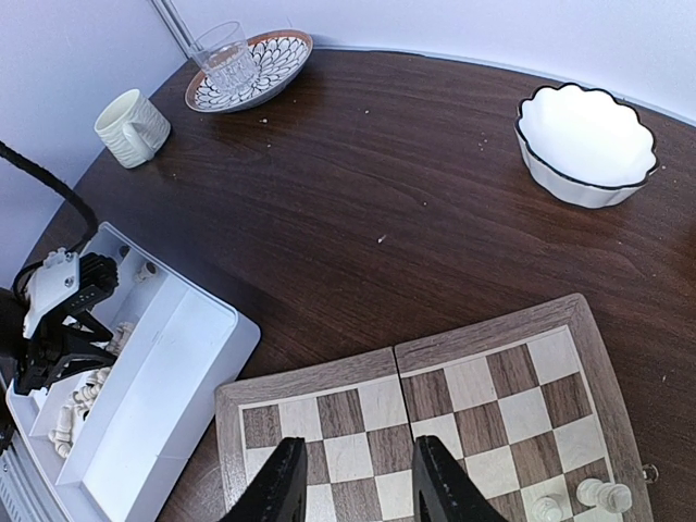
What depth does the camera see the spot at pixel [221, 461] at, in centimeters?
Roughly 23.2 centimeters.

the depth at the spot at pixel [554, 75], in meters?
Roughly 0.382 meters.

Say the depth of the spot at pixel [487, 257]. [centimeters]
Roughly 28.7 centimeters.

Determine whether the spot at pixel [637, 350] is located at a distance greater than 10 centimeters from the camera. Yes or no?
Yes.

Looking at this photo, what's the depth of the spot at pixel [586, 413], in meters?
Roughly 0.190 meters.

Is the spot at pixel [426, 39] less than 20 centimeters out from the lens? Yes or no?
No.

